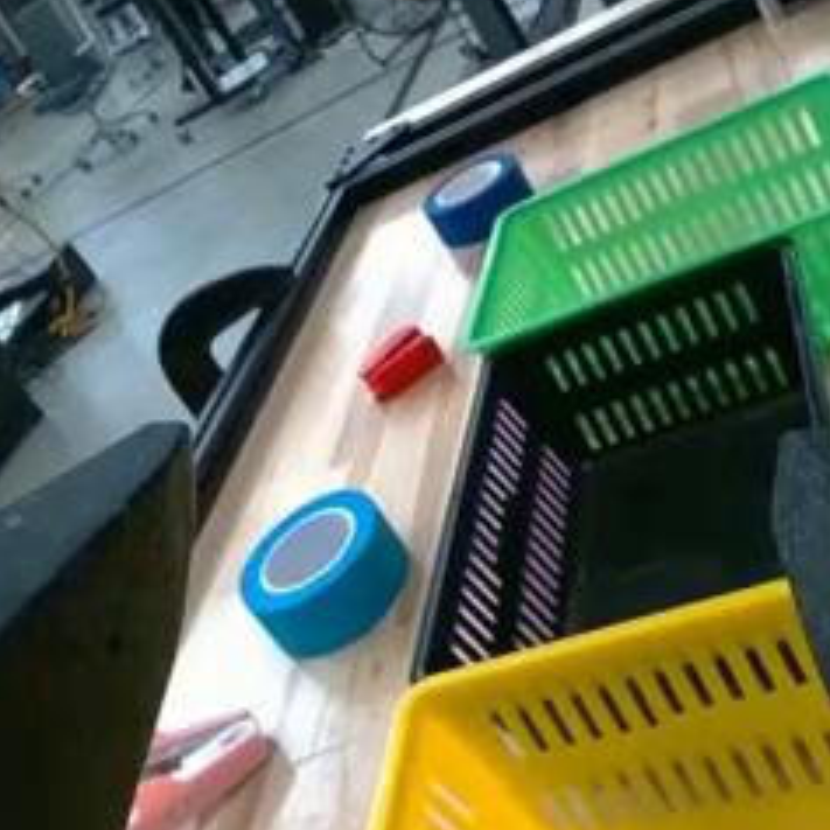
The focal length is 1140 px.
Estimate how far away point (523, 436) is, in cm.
39.2
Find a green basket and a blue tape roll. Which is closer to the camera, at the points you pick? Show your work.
Green basket: at (761, 176), depth ≈ 45.9 cm
Blue tape roll: at (327, 569), depth ≈ 40.9 cm
Depths: 40.9 < 45.9
Closer: blue tape roll
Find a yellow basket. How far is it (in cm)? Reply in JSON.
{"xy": [621, 772], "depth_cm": 27.0}
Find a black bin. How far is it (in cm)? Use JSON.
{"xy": [639, 411], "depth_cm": 40.1}
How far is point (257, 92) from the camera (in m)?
4.56
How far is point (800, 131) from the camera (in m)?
0.45
